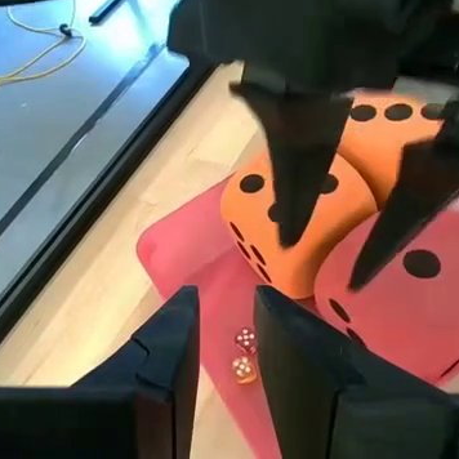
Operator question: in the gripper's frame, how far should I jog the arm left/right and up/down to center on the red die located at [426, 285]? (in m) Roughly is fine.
right: 0.12 m; down: 0.05 m
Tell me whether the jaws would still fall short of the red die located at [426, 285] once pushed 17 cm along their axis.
no
